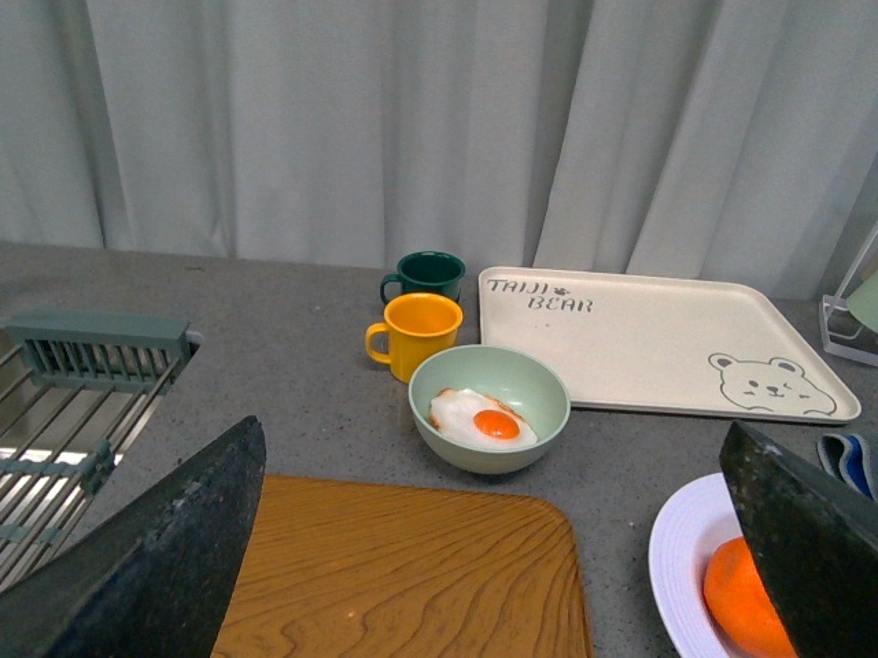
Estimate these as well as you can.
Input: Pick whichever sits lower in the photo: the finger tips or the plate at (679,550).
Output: the plate at (679,550)
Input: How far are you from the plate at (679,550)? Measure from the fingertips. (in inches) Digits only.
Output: 12.9
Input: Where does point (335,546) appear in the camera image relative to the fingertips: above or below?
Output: below
